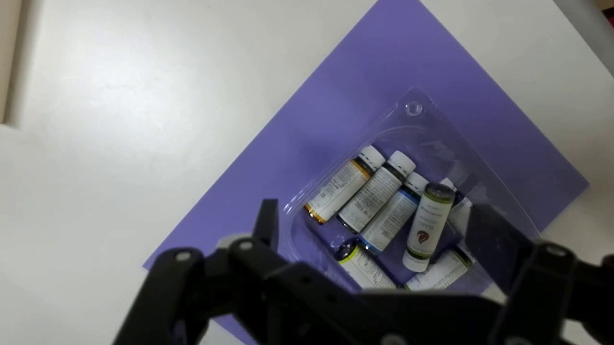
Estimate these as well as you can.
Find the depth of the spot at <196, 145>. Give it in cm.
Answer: 30.1 centimeters
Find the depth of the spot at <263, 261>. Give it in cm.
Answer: 10.7 centimeters
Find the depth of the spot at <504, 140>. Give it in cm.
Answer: 31.8 centimeters
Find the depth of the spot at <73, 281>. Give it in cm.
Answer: 31.5 centimeters
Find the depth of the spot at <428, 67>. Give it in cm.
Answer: 30.2 centimeters
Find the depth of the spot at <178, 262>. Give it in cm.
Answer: 10.4 centimeters
